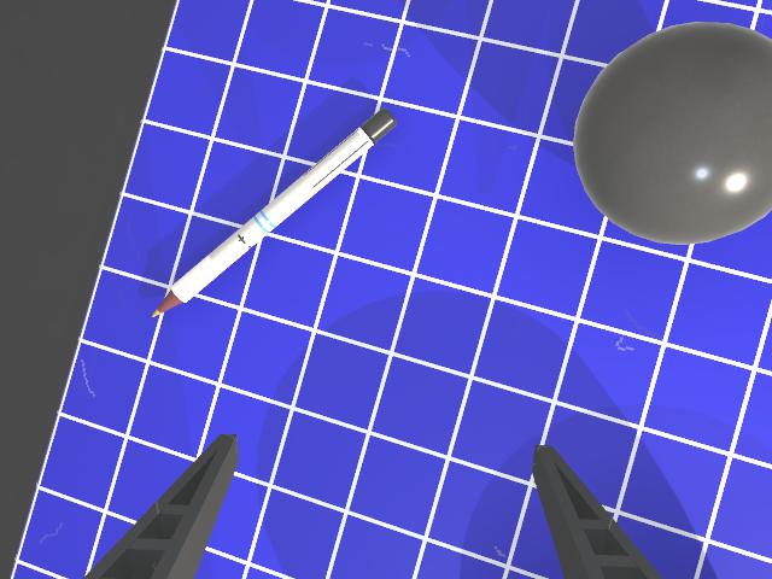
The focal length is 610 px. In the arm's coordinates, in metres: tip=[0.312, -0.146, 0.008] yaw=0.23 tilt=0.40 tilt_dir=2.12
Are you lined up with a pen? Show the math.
Pen: at (279, 209)
Spot straight below the gripper: (415, 406)
Error right in the picture: about -0.046 m
Error up in the picture: about 0.062 m
Picture right, in the arm's axes = (cos(yaw), sin(yaw)) = (cos(0.23), sin(0.23)) = (0.974, 0.228)
Picture up, in the arm's axes = (-sin(yaw), cos(yaw)) = (-0.228, 0.974)
Move = error right * picture right + error up * picture up = -0.046 * (0.974, 0.228) + 0.062 * (-0.228, 0.974) = (-0.059, 0.050) m
New position = tip + move = (0.312, -0.146) + (-0.059, 0.050) = (0.253, -0.096) m
Distance to move = sqrt((-0.059)^2 + 0.050^2) = 0.077 m
Lined up (within 0.02 m)? 0.077 >= 0.02, so no
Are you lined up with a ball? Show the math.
Ball: at (680, 134)
Spot straight below the gripper: (415, 406)
Error right in the picture: about 0.062 m
Error up in the picture: about 0.072 m
Picture right, in the arm's axes = (cos(yaw), sin(yaw)) = (cos(0.23), sin(0.23)) = (0.974, 0.228)
Picture up, in the arm's axes = (-sin(yaw), cos(yaw)) = (-0.228, 0.974)
Move = error right * picture right + error up * picture up = 0.062 * (0.974, 0.228) + 0.072 * (-0.228, 0.974) = (0.044, 0.084) m
New position = tip + move = (0.312, -0.146) + (0.044, 0.084) = (0.356, -0.062) m
Distance to move = sqrt(0.044^2 + 0.084^2) = 0.095 m
Lined up (within 0.02 m)? 0.095 >= 0.02, so no
